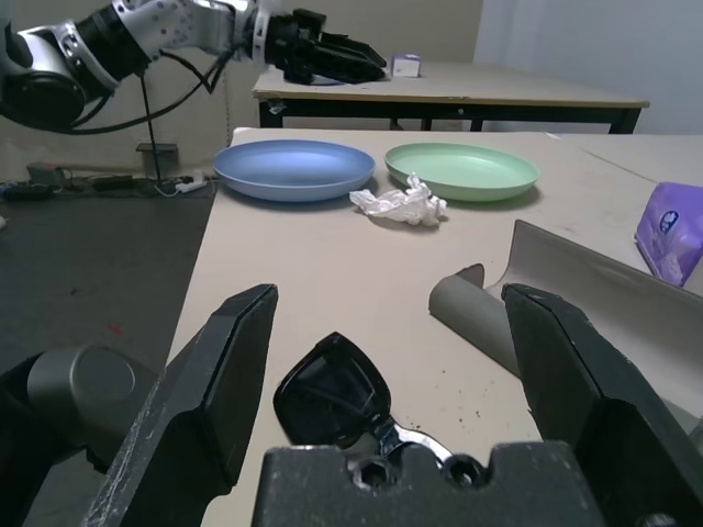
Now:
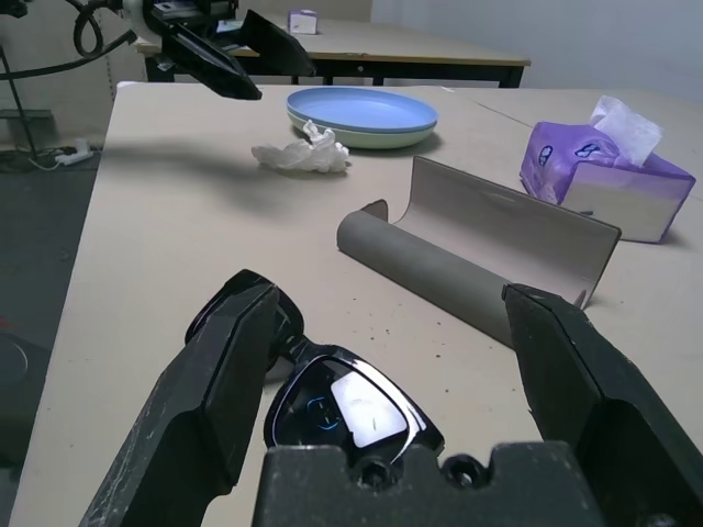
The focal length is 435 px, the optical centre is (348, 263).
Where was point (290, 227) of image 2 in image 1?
[382, 285]
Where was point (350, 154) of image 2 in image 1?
[447, 206]
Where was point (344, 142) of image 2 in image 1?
[440, 194]
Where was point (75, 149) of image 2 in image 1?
[192, 179]
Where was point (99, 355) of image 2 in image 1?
hidden
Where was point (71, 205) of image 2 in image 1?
[183, 229]
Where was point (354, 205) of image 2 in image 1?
[448, 268]
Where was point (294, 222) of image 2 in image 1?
[386, 279]
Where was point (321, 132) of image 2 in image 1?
[417, 185]
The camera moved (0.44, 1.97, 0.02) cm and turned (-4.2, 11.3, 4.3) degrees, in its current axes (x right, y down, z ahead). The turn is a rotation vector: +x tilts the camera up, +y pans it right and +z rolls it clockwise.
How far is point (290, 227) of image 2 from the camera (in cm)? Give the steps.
Match in image 1: (382, 285)
Lens distortion: small
With the camera's turn undone = (382, 285) rotated by (4.2, -11.3, -4.3) degrees = (296, 254)
Disparity in y = 254 − 227 = 27 px
Pixels from centre = 254 − 263 = -9 px
Depth = (focal length × move down − pixels from centre × move ahead) / disparity = (435 × 1.97 − (-9) × 0.02) / 27 = (856.95 − (-0.18)) / 27 = 857.13 / 27 = 31.7 cm
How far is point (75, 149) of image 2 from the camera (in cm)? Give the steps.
Match in image 1: (192, 179)
Lens distortion: small
With the camera's turn undone = (192, 179) rotated by (4.2, -11.3, -4.3) degrees = (74, 152)
Disparity in y = 152 − 149 = 3 px, too small to triangulate
Depth by eye ≈ 240.5 cm
